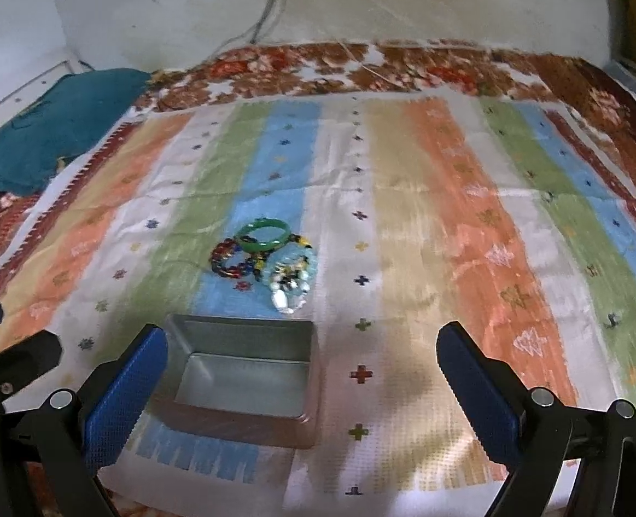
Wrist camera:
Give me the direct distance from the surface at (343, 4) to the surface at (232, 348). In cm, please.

101.3

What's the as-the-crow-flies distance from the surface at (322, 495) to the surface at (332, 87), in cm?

86.7

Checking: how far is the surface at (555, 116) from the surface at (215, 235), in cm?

87.0

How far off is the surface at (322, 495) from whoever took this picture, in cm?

21.4

